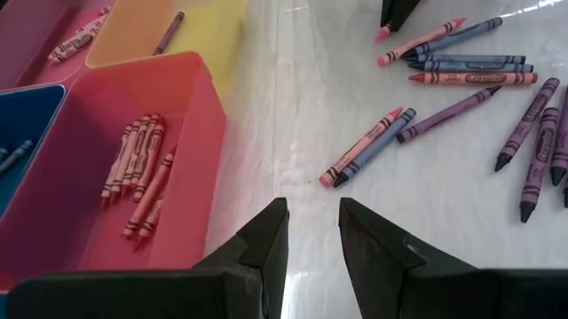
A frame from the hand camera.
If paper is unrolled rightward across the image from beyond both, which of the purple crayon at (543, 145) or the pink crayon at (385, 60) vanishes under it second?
the purple crayon
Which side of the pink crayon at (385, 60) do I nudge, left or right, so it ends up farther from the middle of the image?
left
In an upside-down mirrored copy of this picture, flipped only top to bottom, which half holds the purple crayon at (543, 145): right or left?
right
